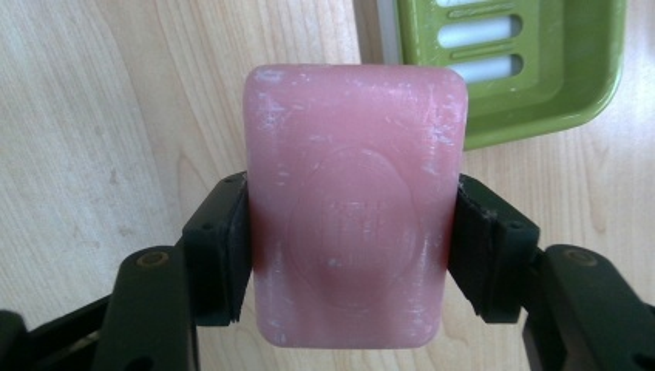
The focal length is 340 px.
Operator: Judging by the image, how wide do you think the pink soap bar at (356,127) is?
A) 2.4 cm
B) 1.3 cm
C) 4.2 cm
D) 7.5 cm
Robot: C
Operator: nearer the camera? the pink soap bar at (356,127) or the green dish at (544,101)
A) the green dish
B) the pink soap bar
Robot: B
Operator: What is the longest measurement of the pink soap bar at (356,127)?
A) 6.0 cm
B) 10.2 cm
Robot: A
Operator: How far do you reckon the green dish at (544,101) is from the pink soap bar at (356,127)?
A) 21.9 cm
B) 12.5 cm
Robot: B
